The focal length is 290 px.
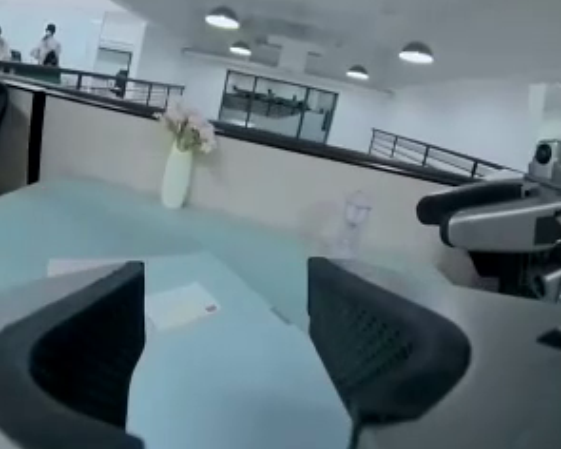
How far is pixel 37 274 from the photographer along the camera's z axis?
397mm

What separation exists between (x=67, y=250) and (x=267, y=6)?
20.012ft

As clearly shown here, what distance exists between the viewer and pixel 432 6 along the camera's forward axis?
358.1 centimetres

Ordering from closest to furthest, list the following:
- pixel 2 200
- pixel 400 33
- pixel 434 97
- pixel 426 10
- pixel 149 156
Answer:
pixel 2 200 < pixel 149 156 < pixel 426 10 < pixel 400 33 < pixel 434 97

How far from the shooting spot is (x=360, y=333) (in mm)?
82

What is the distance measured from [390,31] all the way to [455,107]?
1.915 m

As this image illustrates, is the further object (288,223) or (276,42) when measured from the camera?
(276,42)

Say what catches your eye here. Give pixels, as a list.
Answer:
- blue folder [242,398]

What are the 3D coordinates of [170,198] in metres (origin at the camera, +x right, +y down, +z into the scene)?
(-0.311, -0.062, 0.782)

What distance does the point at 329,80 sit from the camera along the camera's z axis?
22.663 ft

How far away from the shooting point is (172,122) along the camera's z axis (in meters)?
0.664

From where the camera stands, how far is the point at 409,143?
19.660ft

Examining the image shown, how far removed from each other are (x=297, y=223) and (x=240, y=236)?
7.93 inches

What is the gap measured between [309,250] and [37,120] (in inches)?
37.98

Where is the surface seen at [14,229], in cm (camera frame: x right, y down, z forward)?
(-53.5, 5.4, 45.6)

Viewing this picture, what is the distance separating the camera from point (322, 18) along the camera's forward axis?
193.73 inches

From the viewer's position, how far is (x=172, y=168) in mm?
748

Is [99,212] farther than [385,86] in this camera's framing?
No
